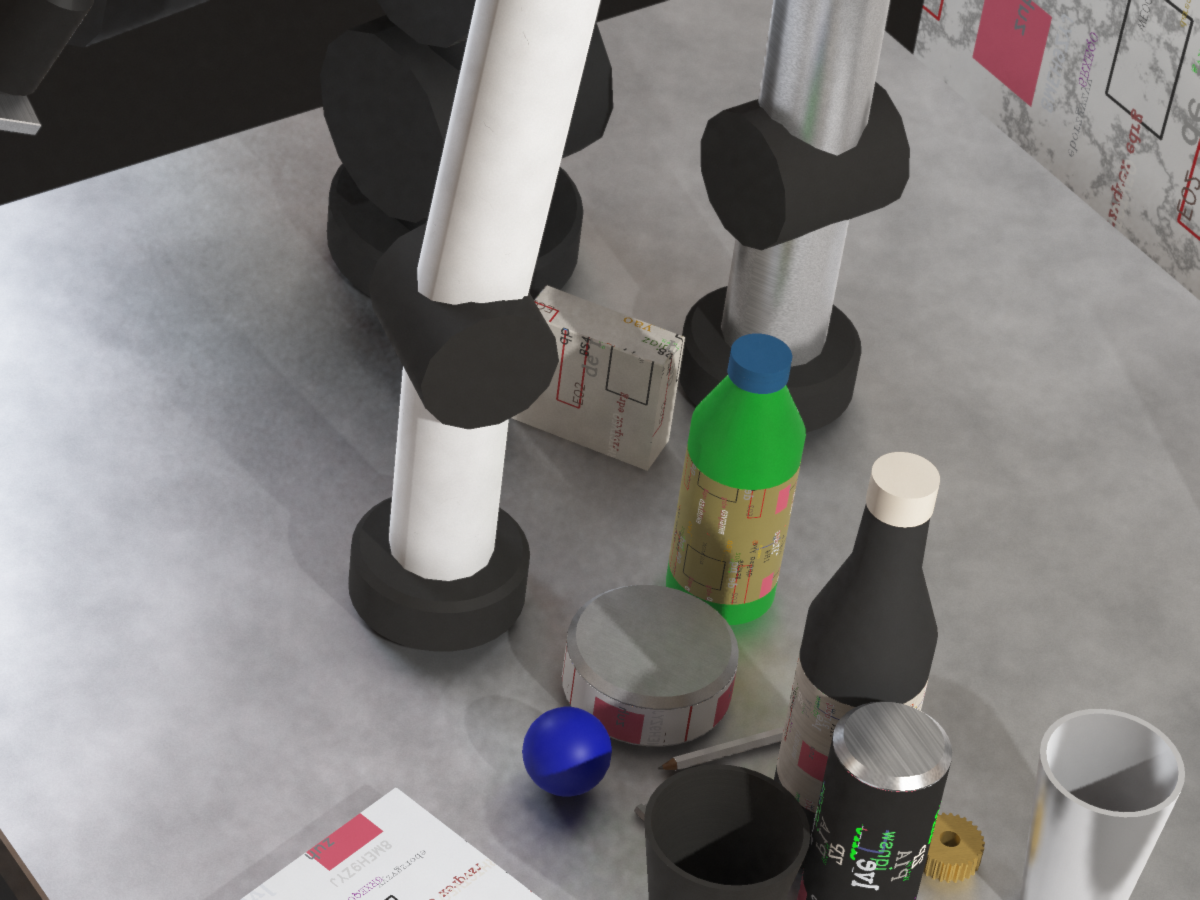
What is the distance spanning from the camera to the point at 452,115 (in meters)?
1.494

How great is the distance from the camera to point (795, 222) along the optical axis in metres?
1.704

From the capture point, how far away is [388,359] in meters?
1.821

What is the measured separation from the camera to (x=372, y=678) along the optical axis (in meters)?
1.641

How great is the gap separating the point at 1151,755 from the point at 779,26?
413 millimetres

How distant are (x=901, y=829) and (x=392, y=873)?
0.787ft

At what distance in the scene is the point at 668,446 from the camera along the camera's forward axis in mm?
1791

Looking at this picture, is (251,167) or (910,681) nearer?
(910,681)

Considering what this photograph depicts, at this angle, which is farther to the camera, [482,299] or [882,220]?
[882,220]

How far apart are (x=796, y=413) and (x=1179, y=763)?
0.859 ft

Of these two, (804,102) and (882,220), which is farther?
(882,220)

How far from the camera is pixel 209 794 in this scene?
1.573 metres

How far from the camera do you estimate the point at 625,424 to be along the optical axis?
1.760 metres

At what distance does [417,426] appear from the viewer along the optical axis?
1587 mm

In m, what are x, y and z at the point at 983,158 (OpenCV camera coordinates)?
(0.233, -0.177, 2.016)

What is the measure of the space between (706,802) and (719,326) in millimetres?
370

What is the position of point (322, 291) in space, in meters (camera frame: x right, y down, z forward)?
(-0.155, -0.089, 1.858)
